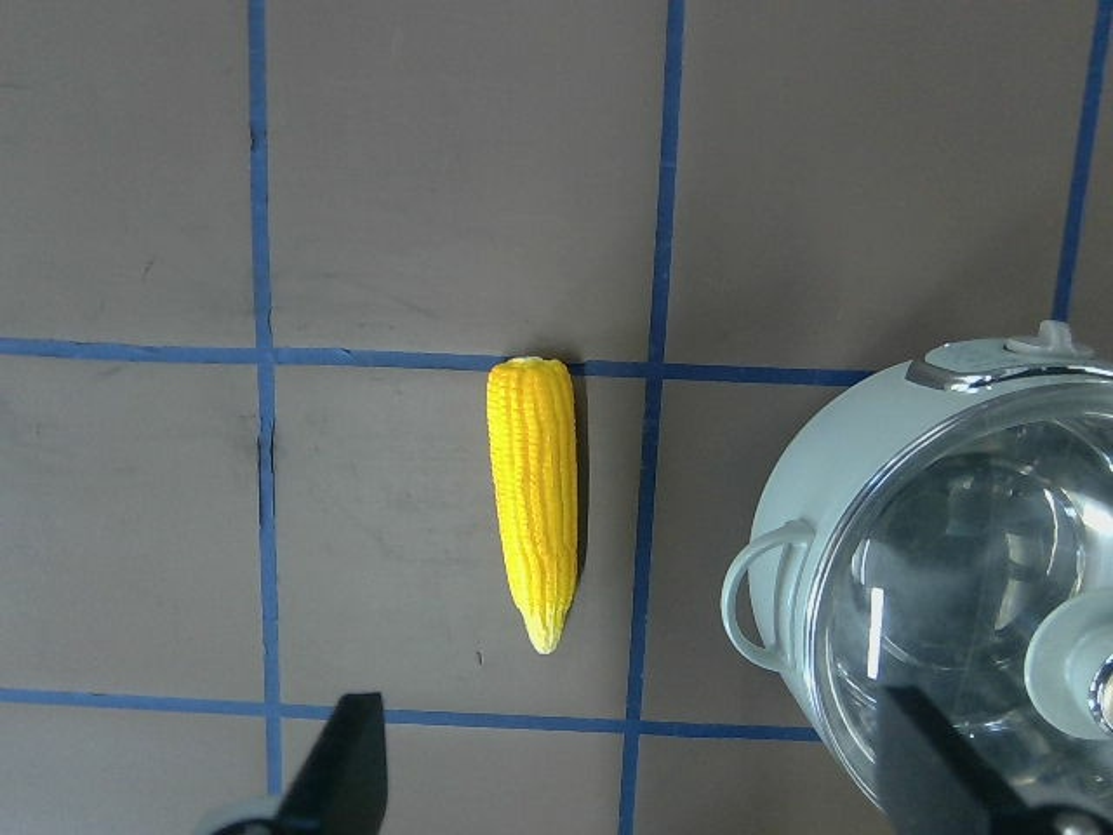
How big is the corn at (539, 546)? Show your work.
Physical size ≈ 18.2 cm
Opposite edges: (526, 359), (547, 652)
Size in pixels = √((547 - 526)² + (652 - 359)²) = 294 px
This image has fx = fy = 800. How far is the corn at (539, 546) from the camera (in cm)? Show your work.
Depth = focal length × physical size / size in pixels = 800 × 18.2 / 294 = 49.5 cm
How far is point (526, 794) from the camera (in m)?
0.544
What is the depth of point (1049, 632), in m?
0.346
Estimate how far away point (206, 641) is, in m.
0.530
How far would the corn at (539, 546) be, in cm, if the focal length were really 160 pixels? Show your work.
Depth = focal length × physical size / size in pixels = 160 × 18.2 / 294 = 9.9 cm
